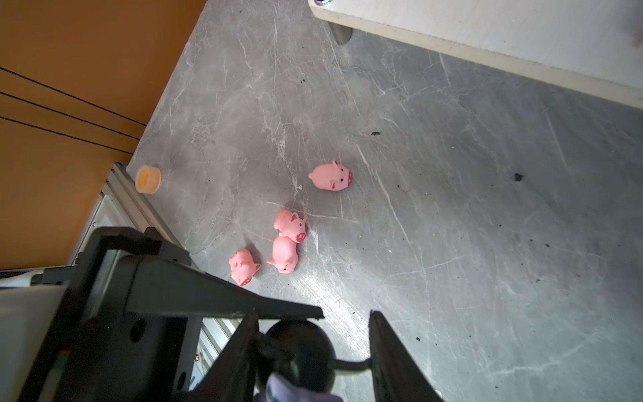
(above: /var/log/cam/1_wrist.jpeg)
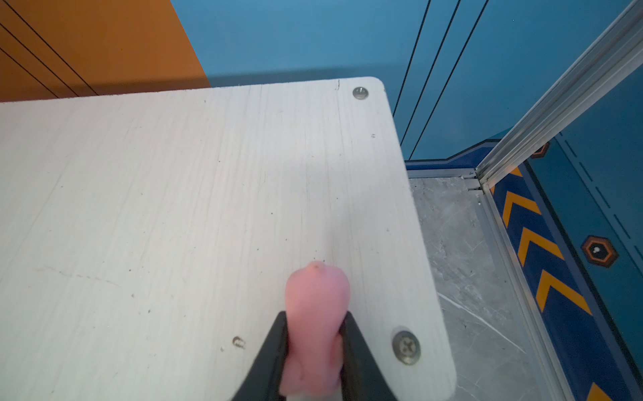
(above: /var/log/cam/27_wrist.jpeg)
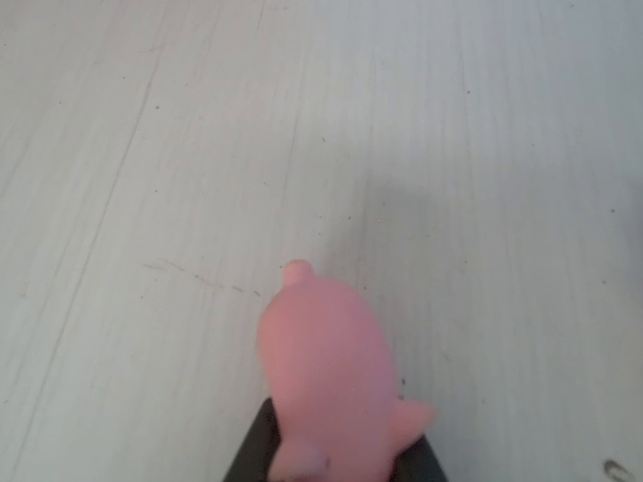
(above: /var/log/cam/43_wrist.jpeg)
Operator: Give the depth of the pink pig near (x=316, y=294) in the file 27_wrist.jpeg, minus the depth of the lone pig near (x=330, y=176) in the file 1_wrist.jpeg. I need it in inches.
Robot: -7.0 inches
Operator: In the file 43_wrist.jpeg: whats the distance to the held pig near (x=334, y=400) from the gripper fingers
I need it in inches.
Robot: About 0.8 inches
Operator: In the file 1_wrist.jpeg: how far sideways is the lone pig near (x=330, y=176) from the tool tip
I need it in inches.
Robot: Right: 0.9 inches
